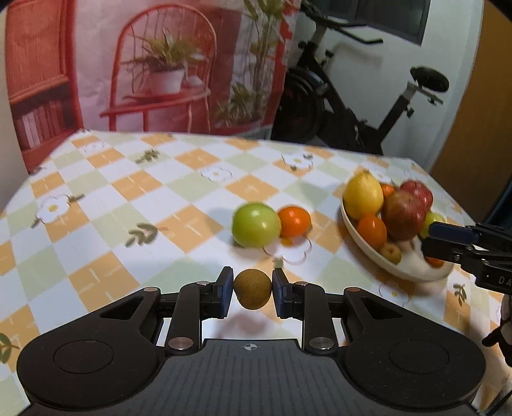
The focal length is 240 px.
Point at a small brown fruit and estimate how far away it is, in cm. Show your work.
Location: (253, 293)
Opposite edges: (252, 268), (252, 310)
Size in pixels = 310 − 268 = 42 px
Real size ≈ 2.7 cm
Distance from the camera = focal length × real size / size in pixels = 240 × 2.7 / 42 = 15.4 cm
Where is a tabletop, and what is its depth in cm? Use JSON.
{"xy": [128, 192], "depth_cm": 27.7}
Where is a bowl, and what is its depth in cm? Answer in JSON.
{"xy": [358, 238], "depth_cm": 24.3}
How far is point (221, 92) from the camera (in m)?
0.908
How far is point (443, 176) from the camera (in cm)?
67.8
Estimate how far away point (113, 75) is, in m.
0.528
